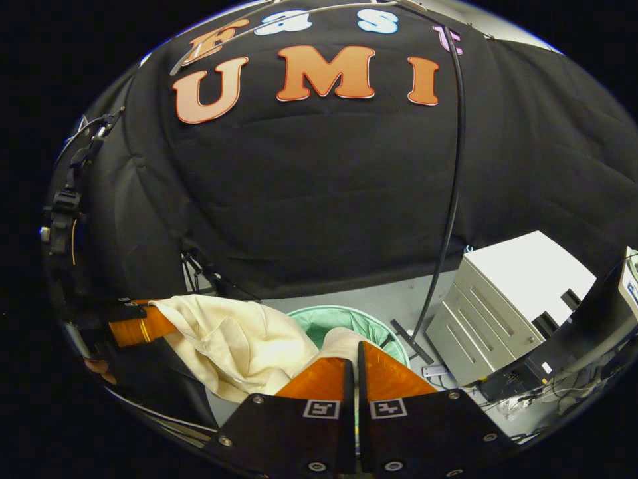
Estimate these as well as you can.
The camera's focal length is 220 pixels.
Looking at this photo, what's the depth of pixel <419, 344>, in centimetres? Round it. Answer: 84
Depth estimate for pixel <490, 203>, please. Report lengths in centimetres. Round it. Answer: 96
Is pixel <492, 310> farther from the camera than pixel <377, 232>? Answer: Nope.
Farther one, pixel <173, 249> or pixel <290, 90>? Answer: pixel <173, 249>
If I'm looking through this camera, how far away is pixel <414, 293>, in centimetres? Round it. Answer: 114
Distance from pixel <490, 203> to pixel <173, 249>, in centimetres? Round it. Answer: 176
